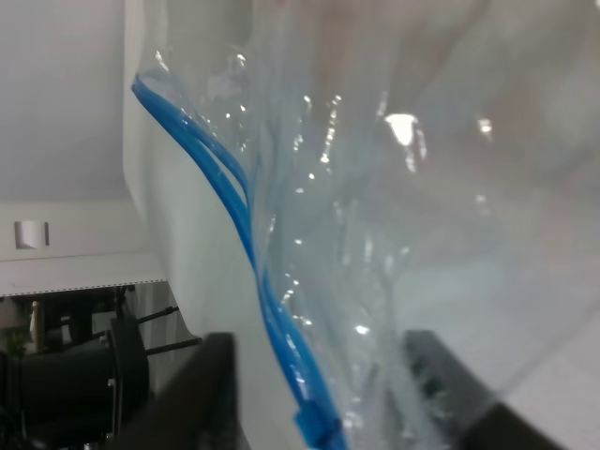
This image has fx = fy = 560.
Q1. I'd like the distance from the camera to the point at x=533, y=180.
A1. roughly 6.9 inches

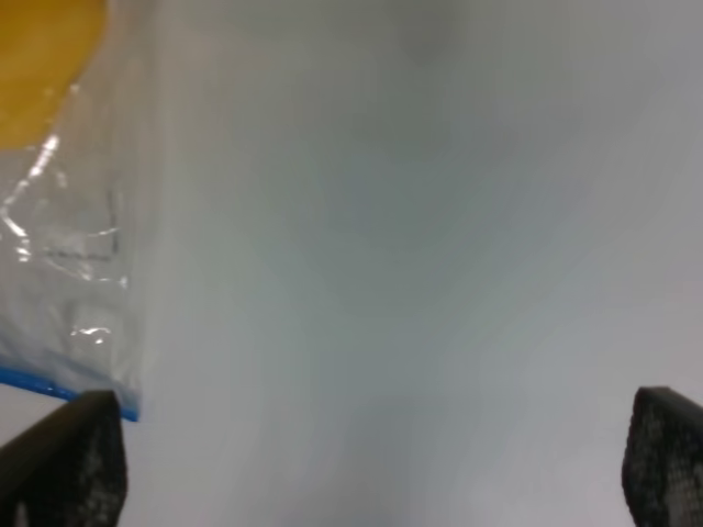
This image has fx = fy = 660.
Q2. I'd like the distance from the camera to the point at x=133, y=333.
A2. roughly 13.5 inches

